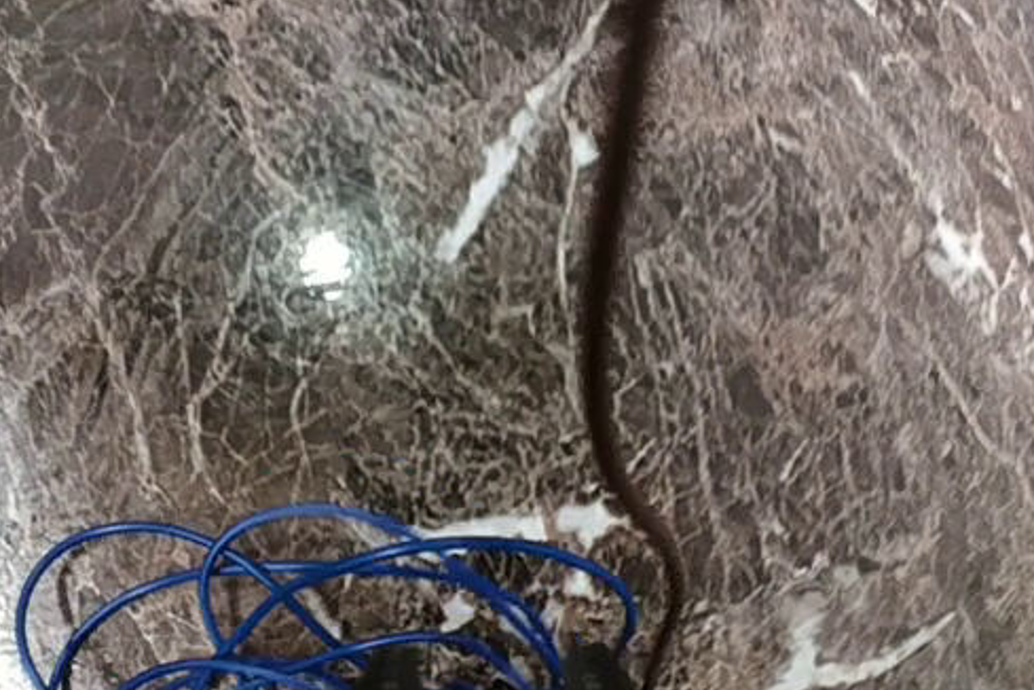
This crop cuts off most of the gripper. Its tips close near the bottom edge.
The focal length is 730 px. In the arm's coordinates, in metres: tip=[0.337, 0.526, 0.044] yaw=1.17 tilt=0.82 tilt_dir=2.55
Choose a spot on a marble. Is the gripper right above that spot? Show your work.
Marble: pixel (218, 92)
Spot straight below the gripper: (460, 652)
Gap right in the picture ≈ -0.054 m
Gap up in the picture ≈ 0.111 m
Picture right, in the arm's axes = (cos(yaw), sin(yaw)) = (cos(1.17), sin(1.17)) = (0.390, 0.921)
Picture up, in the arm's axes = (-sin(yaw), cos(yaw)) = (-0.921, 0.390)
Move = gap right · picture right + gap up · picture up = -0.054 · (0.390, 0.921) + 0.111 · (-0.921, 0.390) = (-0.123, -0.006) m
New position = tip + move = (0.337, 0.526) + (-0.123, -0.006) = (0.214, 0.520) m
Distance to move = √((-0.123)² + (-0.006)²) = 0.123 m
Lined up (within 0.02 m)? 0.123 ≥ 0.02, so no
